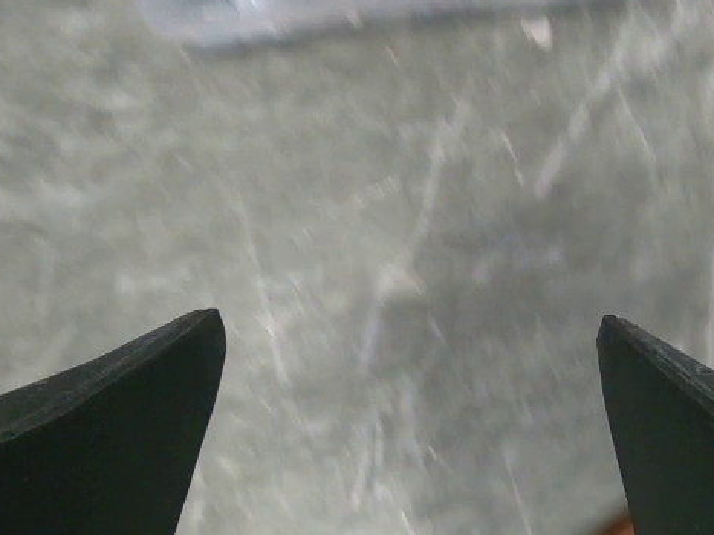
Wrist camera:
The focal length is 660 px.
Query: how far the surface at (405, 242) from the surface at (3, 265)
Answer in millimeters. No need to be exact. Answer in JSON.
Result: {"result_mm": 173}
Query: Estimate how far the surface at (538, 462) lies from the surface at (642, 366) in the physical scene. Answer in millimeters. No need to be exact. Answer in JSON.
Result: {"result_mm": 170}
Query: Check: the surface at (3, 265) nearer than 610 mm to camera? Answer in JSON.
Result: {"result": true}
